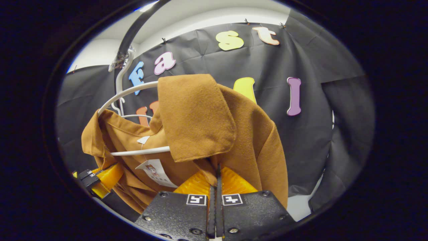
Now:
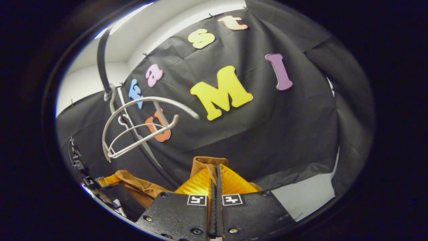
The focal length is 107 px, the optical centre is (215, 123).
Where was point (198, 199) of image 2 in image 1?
on the gripper
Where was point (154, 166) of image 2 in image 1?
hidden
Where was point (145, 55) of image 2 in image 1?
[163, 40]
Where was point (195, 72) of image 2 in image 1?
[211, 72]
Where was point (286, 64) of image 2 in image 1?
[302, 91]
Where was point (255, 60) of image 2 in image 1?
[276, 79]
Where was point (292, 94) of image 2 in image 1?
[296, 121]
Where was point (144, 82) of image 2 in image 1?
[151, 68]
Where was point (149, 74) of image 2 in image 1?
[159, 60]
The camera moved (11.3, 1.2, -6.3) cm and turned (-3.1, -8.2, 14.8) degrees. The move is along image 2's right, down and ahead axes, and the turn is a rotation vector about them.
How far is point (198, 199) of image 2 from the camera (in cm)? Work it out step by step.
Same point in image 1: it moves with the camera, so can't triangulate
Depth: about 6.2 cm
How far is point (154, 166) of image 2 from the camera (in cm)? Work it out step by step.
Same point in image 1: hidden, so can't triangulate
Depth: about 77.2 cm
